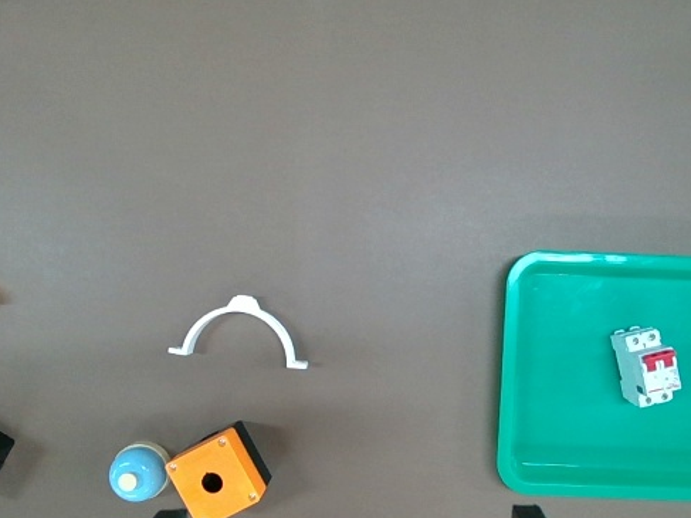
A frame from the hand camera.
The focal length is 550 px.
Set the gripper width for the breaker near (649, 372): how wide is it? I need it in inches.

2.4 inches.

Determine whether the orange box near (220, 477) is narrower than 5 inches. (Y/N)

Y.

Camera-to-breaker near (649, 372) range? I need it in inches.

21.3 inches.

What's the depth to the white clamp near (243, 304)? I need it in inches.

23.4 inches.

